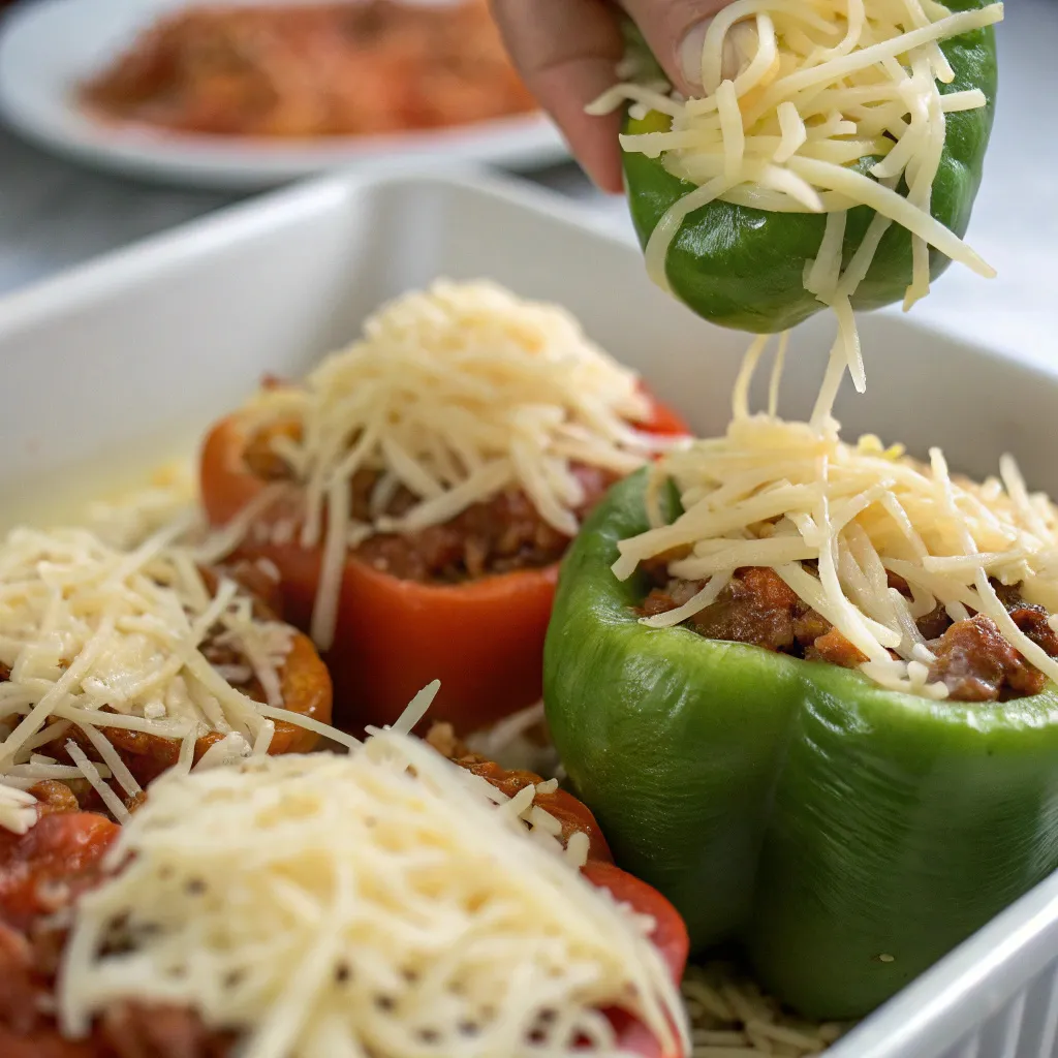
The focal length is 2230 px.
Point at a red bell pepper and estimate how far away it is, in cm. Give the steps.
Pixel: (404, 614)
Endpoints: (206, 508), (539, 673)
Span in the image = √((539 - 206)² + (673 - 508)²) = 372 px
Real span ≈ 6.5 cm
Depth = focal length × real span / span in the image = 2230 × 6.5 / 372 = 39.0 cm
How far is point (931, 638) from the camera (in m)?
0.33
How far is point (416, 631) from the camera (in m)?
0.38
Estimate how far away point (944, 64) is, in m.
0.33
